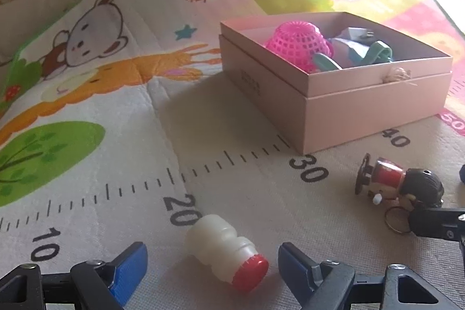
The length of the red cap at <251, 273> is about 2.2 centimetres.
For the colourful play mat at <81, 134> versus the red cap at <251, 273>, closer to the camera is the red cap.
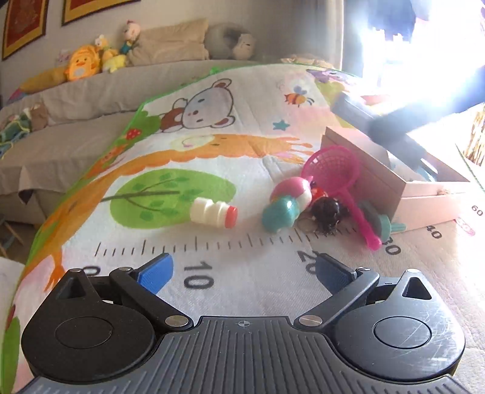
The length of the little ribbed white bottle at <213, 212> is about 4.6 centimetres.
